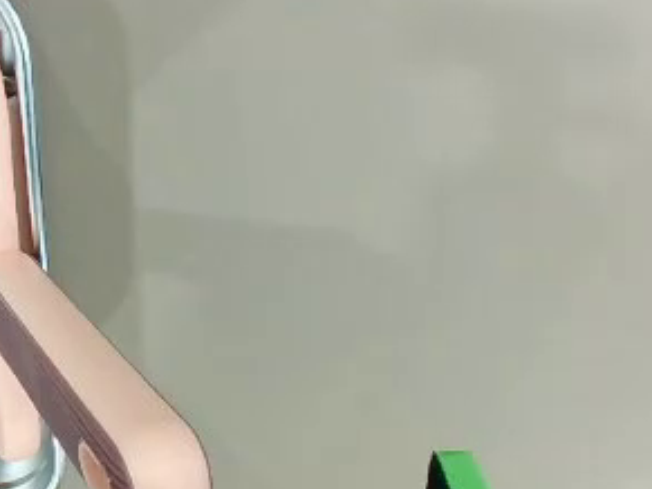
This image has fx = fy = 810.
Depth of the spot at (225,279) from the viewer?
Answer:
300 mm
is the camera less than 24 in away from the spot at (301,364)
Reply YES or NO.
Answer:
YES
